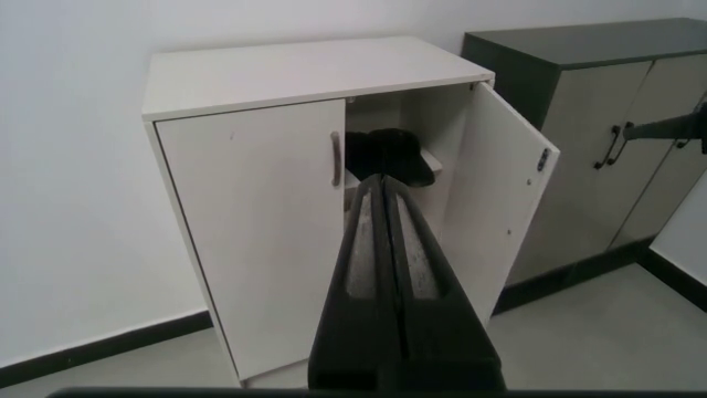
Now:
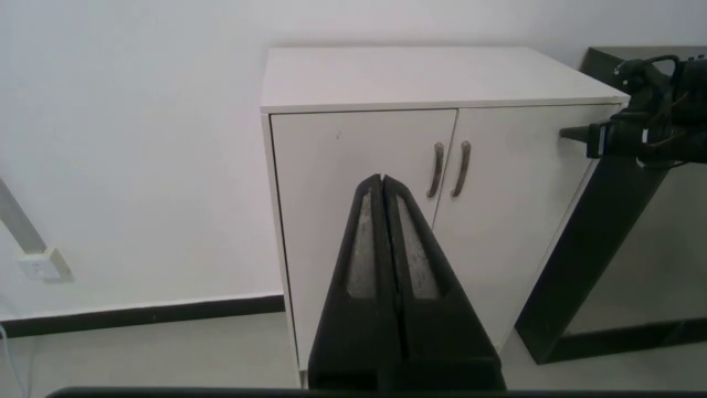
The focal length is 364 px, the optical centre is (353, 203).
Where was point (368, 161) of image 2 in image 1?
[267, 159]
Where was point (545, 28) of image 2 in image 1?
[423, 17]
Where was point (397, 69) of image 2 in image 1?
[286, 65]
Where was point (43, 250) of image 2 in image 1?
out of view
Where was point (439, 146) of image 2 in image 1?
[335, 135]
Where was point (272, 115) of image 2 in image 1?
[156, 122]
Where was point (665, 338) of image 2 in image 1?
[565, 281]
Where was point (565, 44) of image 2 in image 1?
[443, 31]
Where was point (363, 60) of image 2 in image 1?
[253, 59]
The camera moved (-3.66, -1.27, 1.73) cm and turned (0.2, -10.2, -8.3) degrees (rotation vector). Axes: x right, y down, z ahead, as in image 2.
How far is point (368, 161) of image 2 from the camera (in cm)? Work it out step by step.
Match in image 1: (267, 159)
Lens distortion: small
With the camera's turn undone = (267, 159) rotated by (-0.2, 10.2, 8.3) degrees = (340, 154)
Parallax in x = 340 - 368 = -28 px
Pixels from centre = 340 - 353 = -13 px
Depth = (focal length * move right - pixels from centre * move ahead) / parallax = (364 * (-3.66) - (-13) * 1.73) / (-28) = (-1332.24 - (-22.49)) / (-28) = -1309.75 / (-28) = 46.8 cm
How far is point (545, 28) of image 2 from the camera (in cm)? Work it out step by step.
Match in image 1: (423, 17)
Lens distortion: small
With the camera's turn undone = (423, 17) rotated by (-0.2, 10.2, 8.3) degrees = (521, 25)
Parallax in x = 521 - 545 = -24 px
Pixels from centre = 521 - 353 = 168 px
Depth = (focal length * move right - pixels from centre * move ahead) / parallax = (364 * (-3.66) - 168 * 1.73) / (-24) = (-1332.24 - 290.64) / (-24) = -1622.88 / (-24) = 67.6 cm
